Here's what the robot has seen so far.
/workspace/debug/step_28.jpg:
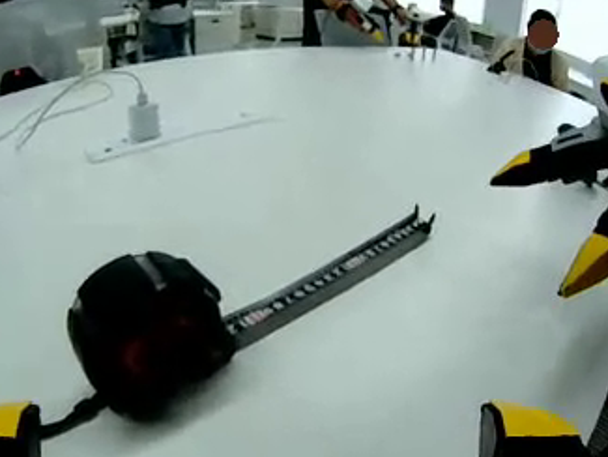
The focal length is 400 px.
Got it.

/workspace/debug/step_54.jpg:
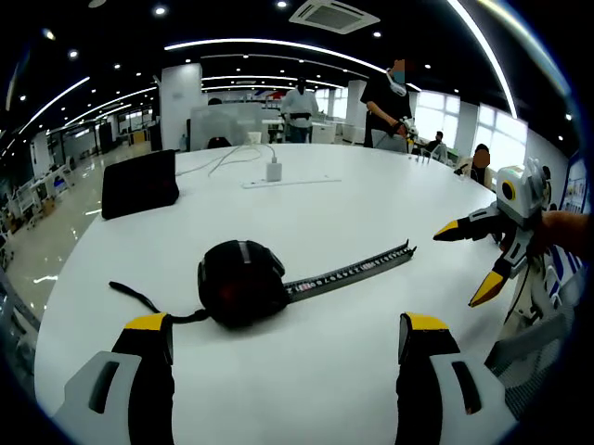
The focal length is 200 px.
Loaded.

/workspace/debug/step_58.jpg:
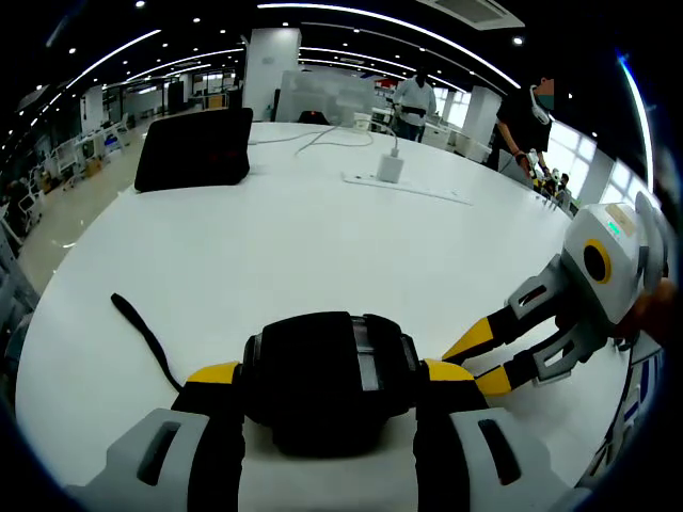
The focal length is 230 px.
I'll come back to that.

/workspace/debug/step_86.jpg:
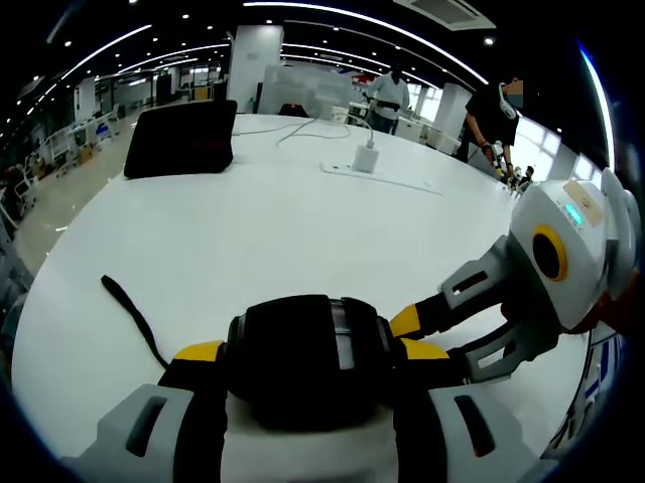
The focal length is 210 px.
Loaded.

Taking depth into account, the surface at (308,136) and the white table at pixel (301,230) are 47 cm apart.
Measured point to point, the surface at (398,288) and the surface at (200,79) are 581 cm apart.
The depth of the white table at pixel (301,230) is 26 cm.
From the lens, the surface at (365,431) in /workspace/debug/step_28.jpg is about 22 cm away.
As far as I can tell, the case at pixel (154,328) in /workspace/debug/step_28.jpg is 18 cm from the camera.
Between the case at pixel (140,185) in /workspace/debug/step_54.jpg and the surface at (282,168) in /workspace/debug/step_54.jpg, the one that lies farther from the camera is the surface at (282,168) in /workspace/debug/step_54.jpg.
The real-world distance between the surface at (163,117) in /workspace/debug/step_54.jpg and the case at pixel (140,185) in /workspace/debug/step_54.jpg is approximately 483 cm.
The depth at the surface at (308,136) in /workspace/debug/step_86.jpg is 60 cm.
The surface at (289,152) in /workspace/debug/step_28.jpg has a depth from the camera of 54 cm.
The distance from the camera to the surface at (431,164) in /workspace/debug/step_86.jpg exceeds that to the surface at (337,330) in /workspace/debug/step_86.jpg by 60 cm.
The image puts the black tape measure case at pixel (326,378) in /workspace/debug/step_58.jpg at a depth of 7 cm.
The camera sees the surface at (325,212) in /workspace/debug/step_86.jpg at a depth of 29 cm.
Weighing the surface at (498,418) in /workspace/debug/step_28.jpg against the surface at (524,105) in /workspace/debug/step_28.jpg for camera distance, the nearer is the surface at (498,418) in /workspace/debug/step_28.jpg.
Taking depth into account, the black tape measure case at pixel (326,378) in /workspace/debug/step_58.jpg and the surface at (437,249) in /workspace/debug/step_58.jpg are 26 cm apart.
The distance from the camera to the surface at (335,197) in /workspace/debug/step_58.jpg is 35 cm.
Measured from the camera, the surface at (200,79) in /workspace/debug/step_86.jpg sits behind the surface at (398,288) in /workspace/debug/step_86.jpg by 310 cm.
